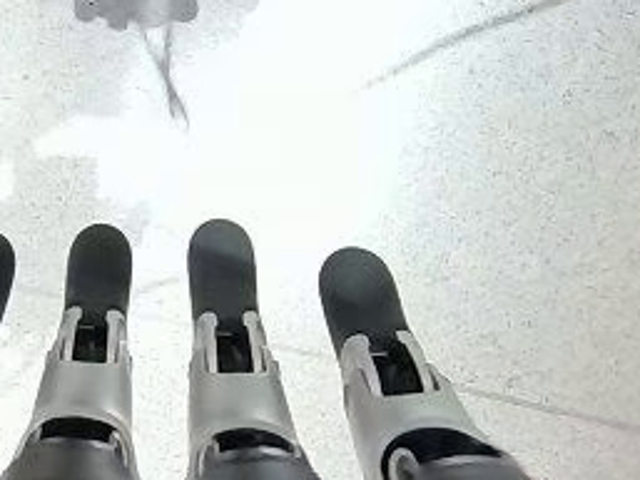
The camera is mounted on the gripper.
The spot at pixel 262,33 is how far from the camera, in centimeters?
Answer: About 50.8 cm.
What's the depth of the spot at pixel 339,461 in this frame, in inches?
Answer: Somewhere near 22.9 in.
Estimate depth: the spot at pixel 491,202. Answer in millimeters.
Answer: The spot at pixel 491,202 sits about 553 mm away.
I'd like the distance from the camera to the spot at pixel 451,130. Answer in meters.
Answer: About 0.540 m from the camera.
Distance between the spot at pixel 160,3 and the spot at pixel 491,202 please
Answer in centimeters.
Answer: roughly 26.0 cm
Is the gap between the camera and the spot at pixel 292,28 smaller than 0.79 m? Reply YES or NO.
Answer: YES.
